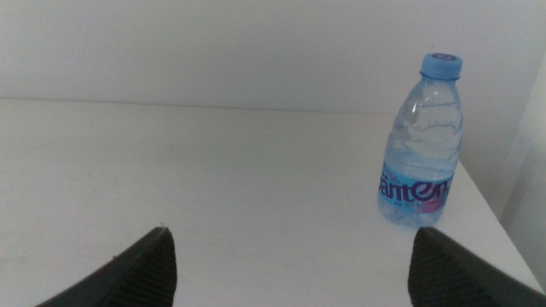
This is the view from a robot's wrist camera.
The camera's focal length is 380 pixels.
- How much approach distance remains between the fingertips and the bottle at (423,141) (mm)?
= 231
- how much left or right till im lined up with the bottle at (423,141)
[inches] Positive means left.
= -5.1
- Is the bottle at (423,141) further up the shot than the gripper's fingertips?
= yes
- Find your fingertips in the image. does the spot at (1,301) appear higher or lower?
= lower
